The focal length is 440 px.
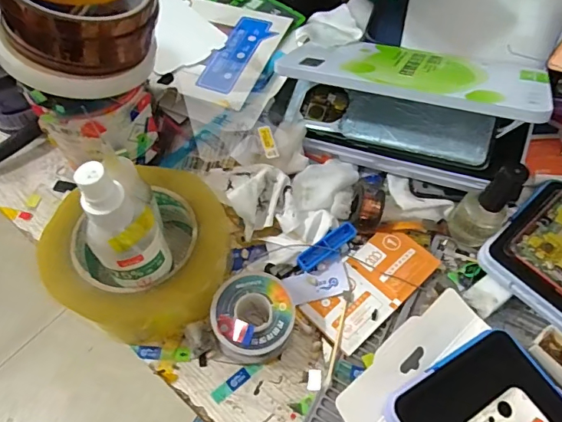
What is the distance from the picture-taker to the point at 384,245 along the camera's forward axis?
1.109 ft

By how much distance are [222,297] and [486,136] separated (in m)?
0.222

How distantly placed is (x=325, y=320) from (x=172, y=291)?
0.351ft

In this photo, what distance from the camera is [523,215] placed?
32.1 cm

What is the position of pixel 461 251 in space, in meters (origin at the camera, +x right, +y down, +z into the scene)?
(0.138, 0.031, 0.338)

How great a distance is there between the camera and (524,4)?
15.24 inches

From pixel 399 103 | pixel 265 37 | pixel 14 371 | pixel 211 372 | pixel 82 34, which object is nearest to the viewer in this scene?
pixel 82 34

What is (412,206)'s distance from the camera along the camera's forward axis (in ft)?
1.125

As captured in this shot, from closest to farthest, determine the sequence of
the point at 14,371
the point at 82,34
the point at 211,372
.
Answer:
the point at 82,34
the point at 211,372
the point at 14,371

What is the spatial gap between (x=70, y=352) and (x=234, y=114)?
88.7cm

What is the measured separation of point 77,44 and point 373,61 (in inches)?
8.22

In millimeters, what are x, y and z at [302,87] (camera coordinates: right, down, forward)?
(18, -106, 381)

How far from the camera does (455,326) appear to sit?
0.300 m

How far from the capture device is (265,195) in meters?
0.342

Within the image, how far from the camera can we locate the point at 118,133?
0.319m

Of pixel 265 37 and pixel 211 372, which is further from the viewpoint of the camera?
pixel 265 37

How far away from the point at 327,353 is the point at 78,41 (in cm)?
25.7

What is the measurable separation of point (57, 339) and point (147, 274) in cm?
91.6

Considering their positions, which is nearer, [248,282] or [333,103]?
[248,282]

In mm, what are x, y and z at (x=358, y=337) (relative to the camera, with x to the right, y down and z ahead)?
(53, 86, 301)

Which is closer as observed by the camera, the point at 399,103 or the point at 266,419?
the point at 266,419

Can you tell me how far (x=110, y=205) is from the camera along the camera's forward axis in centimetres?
22.2

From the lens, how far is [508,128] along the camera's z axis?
336 mm
